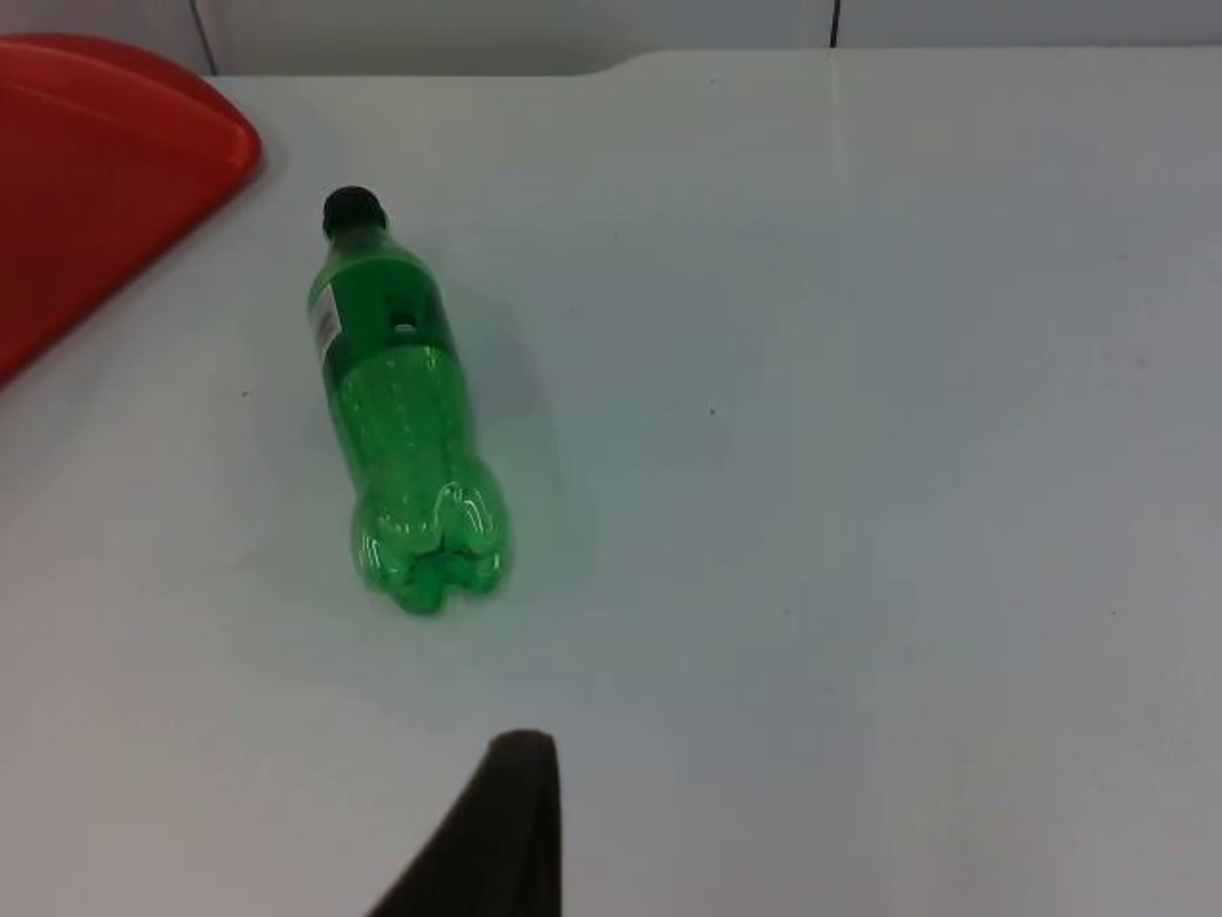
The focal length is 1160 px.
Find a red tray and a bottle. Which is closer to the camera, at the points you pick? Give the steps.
Red tray: pixel (121, 148), depth ≈ 67.4 cm
Bottle: pixel (430, 524), depth ≈ 43.2 cm
Comparison: 43.2 < 67.4
Answer: bottle
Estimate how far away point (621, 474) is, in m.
0.51
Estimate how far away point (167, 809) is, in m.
0.42
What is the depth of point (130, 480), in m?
0.52
